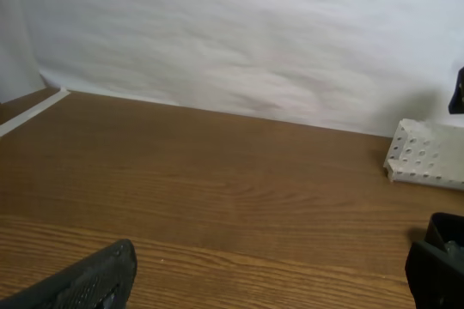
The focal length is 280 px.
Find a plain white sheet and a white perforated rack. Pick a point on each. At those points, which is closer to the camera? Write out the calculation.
Plain white sheet: at (344, 64), depth ≈ 56.9 cm
White perforated rack: at (442, 155), depth ≈ 44.9 cm
Comparison: 44.9 < 56.9
Closer to the camera: white perforated rack
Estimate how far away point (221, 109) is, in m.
0.643
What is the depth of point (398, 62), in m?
0.556
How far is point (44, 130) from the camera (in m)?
0.483
